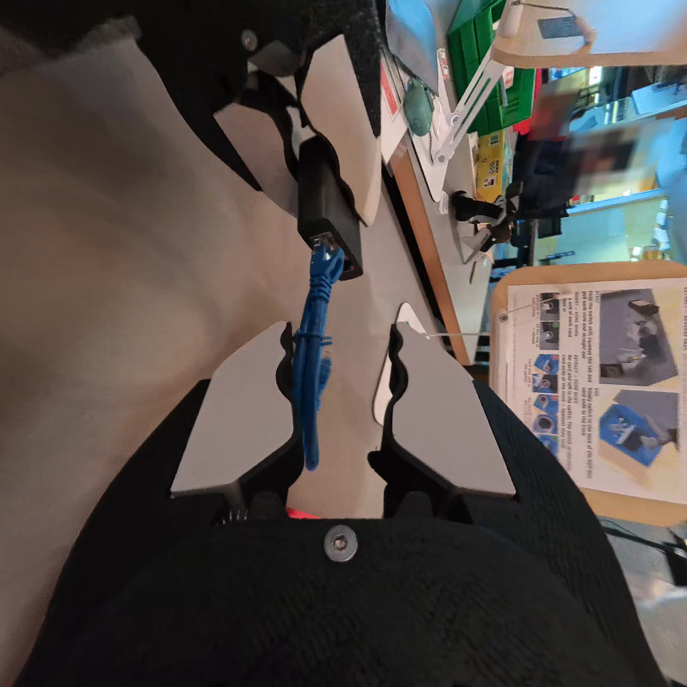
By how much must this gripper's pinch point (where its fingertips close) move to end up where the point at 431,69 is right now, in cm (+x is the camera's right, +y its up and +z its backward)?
(13.3, 40.2, -28.7)

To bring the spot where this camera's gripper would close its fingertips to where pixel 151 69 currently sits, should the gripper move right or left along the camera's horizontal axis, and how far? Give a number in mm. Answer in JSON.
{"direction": "left", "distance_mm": 132}

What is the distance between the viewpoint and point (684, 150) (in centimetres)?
450.7

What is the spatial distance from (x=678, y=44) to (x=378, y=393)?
1.531ft

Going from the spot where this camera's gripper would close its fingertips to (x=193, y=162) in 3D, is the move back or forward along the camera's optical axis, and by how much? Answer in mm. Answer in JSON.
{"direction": "forward", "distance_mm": 79}

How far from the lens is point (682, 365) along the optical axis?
36.2cm

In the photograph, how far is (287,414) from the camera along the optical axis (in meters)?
0.080

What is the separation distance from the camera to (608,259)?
426.2 centimetres

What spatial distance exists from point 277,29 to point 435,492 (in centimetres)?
16.6

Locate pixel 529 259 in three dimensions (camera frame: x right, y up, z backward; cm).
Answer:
(154.7, 69.7, -240.3)

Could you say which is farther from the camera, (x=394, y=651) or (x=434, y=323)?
(x=434, y=323)

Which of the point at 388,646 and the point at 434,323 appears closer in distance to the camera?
the point at 388,646

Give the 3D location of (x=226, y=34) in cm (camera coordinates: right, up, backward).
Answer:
(-4.5, 12.0, -11.2)

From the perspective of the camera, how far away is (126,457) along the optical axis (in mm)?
192

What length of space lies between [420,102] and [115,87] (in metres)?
0.354

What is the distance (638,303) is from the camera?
1.237ft

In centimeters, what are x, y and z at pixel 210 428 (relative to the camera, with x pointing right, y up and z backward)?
(-3.5, -2.2, -7.6)

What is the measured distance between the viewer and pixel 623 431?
38.0 cm

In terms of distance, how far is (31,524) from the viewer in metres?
0.157

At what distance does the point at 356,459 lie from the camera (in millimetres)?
414

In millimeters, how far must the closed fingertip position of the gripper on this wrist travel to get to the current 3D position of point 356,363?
270

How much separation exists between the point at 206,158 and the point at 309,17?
158mm

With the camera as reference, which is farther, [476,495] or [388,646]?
[476,495]

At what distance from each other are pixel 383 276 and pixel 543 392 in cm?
28.9

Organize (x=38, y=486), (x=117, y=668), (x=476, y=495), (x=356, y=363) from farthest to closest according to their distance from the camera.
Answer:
1. (x=356, y=363)
2. (x=38, y=486)
3. (x=476, y=495)
4. (x=117, y=668)

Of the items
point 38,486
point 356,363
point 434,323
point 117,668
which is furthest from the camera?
point 434,323

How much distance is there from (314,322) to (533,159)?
1981 millimetres
